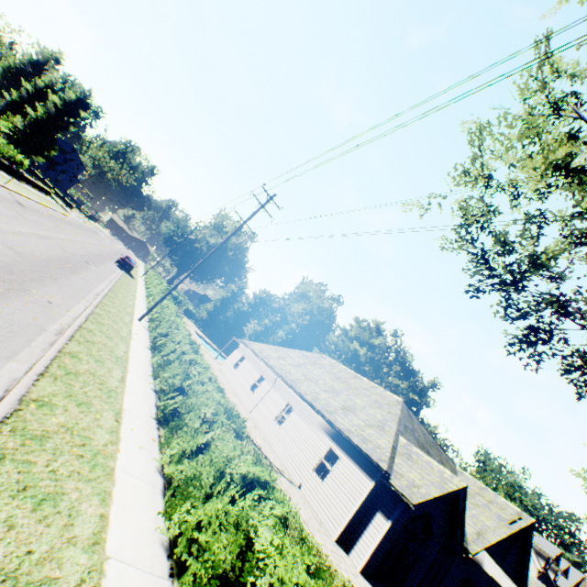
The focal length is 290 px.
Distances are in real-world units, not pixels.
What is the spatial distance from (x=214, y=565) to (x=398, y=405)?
58.3 feet

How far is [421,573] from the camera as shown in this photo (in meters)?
13.1

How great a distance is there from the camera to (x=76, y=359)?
7.54 meters

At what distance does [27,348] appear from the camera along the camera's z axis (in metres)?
6.48

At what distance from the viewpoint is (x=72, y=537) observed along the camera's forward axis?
12.0ft

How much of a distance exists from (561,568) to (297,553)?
58.4 m

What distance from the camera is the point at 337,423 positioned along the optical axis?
1590 centimetres

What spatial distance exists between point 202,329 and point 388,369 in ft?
151

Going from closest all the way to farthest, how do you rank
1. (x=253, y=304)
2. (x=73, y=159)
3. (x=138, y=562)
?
(x=138, y=562), (x=253, y=304), (x=73, y=159)

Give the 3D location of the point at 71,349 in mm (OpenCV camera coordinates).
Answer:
(-5849, 1483, 7719)

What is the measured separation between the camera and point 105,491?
4.66m

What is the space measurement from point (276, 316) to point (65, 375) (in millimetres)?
52652

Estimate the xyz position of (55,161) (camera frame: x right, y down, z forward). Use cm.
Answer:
(-5170, -2859, 6375)

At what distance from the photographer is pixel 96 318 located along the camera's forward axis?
11.5m

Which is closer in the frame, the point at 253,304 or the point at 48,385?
the point at 48,385

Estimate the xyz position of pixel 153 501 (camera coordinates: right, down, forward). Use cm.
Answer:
(-256, 380, 536)

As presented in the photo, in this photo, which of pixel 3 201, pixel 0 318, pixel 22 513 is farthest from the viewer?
pixel 3 201

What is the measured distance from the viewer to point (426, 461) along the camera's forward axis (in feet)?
46.2

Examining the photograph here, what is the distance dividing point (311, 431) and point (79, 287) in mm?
14074

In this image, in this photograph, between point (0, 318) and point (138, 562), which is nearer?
point (138, 562)

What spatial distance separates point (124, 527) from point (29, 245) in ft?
45.9

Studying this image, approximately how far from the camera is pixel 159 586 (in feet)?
13.2

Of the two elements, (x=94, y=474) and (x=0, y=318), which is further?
(x=0, y=318)
